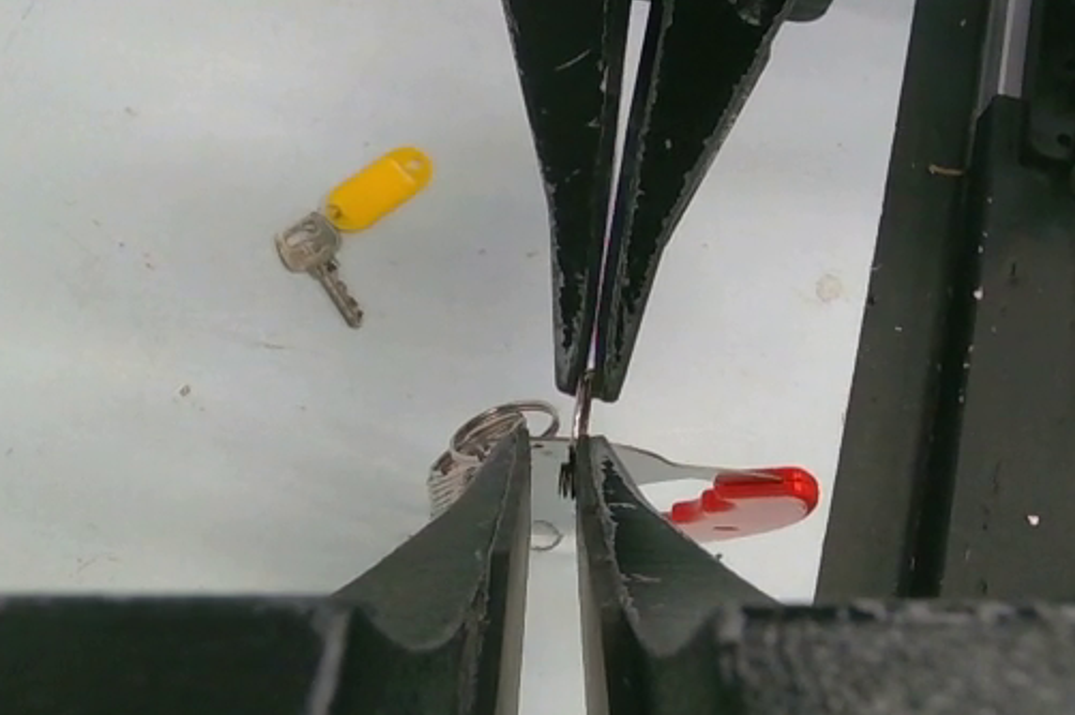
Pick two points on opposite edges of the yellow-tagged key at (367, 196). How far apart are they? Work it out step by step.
True span ~ 4.8 cm
Edge pixels: (332, 221), (425, 157)
Span in pixels = sqrt((425 - 332)**2 + (221 - 157)**2) = 113 px
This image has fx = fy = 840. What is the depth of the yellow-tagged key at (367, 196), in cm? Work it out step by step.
Distance from the camera = focal length * true span / span in pixels = 840 * 4.8 / 113 = 35.7 cm
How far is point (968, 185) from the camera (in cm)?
36.5
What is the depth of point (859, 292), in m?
0.340
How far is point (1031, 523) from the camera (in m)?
0.306
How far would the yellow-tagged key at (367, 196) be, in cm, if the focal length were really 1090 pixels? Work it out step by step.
Distance from the camera = focal length * true span / span in pixels = 1090 * 4.8 / 113 = 46.3 cm
